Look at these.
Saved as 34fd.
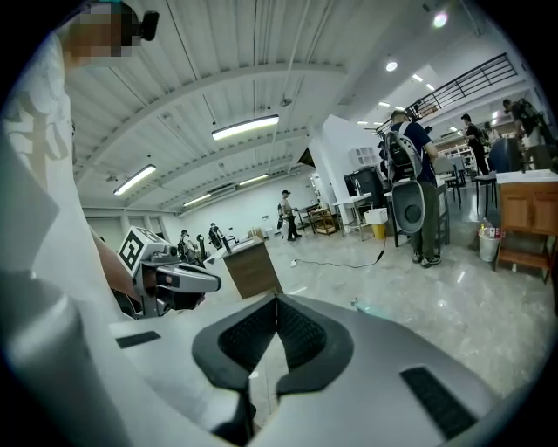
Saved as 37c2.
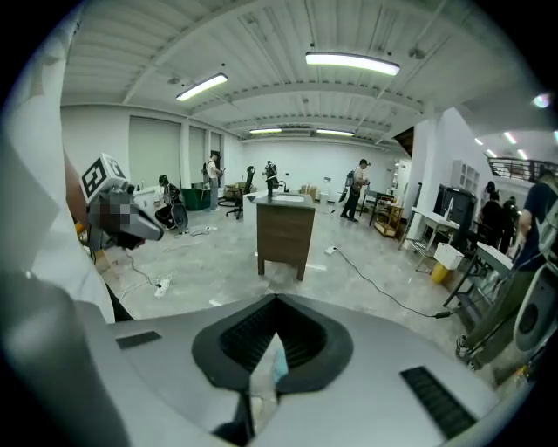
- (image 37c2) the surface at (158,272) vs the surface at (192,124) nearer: the surface at (158,272)
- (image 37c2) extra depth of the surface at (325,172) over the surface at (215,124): 5 ft
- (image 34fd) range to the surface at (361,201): 7 ft
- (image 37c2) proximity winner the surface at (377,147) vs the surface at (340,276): the surface at (340,276)
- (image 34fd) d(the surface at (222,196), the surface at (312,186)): 11 ft
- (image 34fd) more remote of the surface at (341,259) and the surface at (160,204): the surface at (160,204)
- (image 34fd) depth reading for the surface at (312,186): 16 ft
